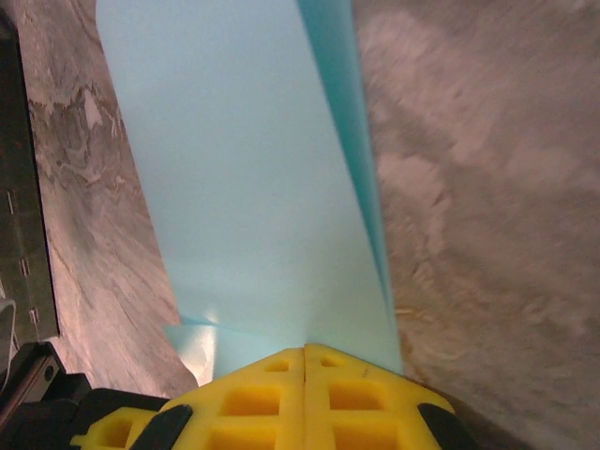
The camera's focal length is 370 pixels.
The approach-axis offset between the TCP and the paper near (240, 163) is 24 mm.
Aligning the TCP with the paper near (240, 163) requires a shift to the left.
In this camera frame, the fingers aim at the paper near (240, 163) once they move up.
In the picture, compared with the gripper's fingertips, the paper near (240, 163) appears higher.
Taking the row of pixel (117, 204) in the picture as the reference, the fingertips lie below it.
